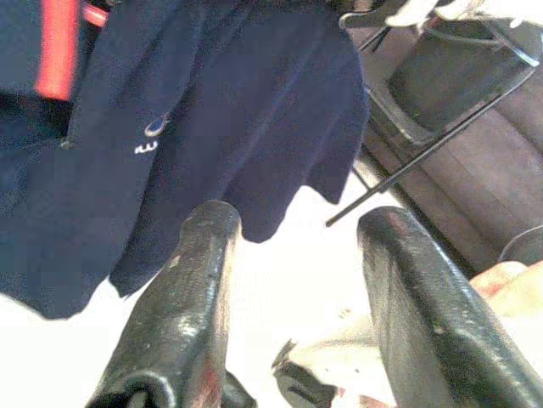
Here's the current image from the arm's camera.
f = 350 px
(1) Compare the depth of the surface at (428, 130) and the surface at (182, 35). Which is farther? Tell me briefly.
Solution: Looks like the surface at (428, 130).
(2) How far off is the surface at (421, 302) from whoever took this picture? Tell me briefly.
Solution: Roughly 6.2 centimeters from the viewpoint.
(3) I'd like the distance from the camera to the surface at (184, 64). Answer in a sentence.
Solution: It's 19.3 centimeters away.
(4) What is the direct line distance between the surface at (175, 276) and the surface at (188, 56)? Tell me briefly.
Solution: Around 16.3 centimeters, point to point.
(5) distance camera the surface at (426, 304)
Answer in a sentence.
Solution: I'd say 6.1 centimeters.
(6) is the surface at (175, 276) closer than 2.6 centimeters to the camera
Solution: no
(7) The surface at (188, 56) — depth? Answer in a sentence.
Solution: It's 19.2 centimeters away.
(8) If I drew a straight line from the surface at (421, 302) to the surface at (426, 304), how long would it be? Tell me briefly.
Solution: Best guess: 0.1 centimeters.
